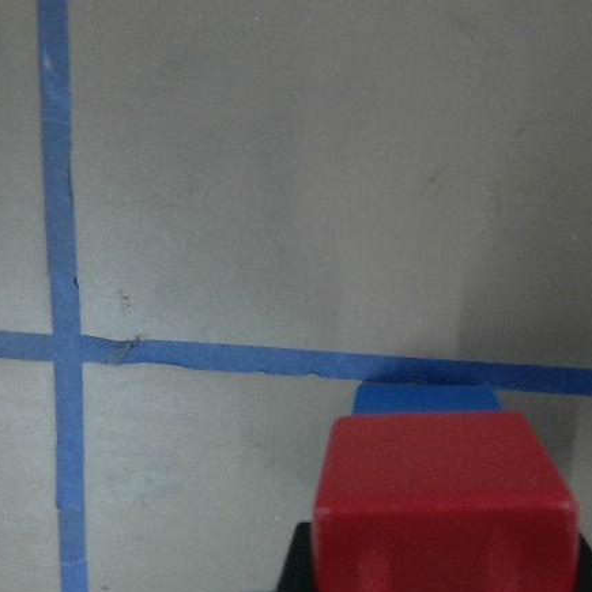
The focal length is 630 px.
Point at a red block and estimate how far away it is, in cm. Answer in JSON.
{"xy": [445, 517], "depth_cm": 12.2}
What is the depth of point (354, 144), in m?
0.207
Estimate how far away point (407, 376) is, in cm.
22.4
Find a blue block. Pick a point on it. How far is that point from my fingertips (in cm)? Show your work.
Where the fingertips would meet: pixel (433, 554), depth ≈ 16.0 cm
Blue block: pixel (426, 399), depth ≈ 21.0 cm
Forward = object depth − fingertip depth = 21.0 − 16.0 = 5.0 cm
Right of the fingertips ≈ 0.2 cm
Down from the fingertips ≈ -3.4 cm
Straight-line distance = √(forward² + right² + down²) = √(5.0² + 0.2² + (-3.4)²) = 6.0 cm
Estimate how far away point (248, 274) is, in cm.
21.7
